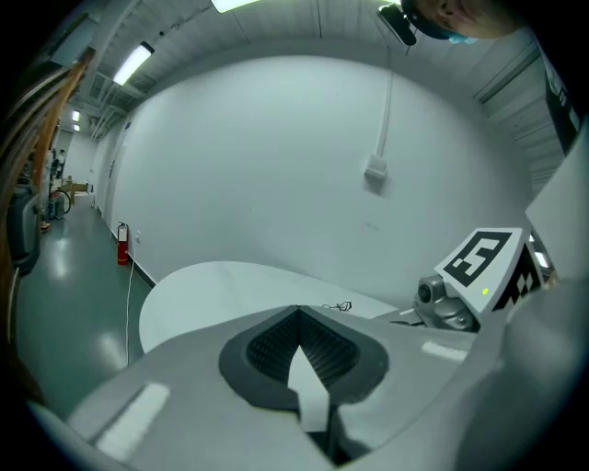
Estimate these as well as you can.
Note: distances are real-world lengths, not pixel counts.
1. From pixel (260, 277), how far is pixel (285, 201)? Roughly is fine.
0.36 m.
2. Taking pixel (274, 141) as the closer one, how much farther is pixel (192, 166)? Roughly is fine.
0.10 m.
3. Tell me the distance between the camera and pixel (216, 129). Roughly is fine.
0.68 m.
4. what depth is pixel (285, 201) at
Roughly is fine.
0.64 m.
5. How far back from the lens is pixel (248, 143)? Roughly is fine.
0.65 m.
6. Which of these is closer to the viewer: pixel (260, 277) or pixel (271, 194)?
Pixel (260, 277).
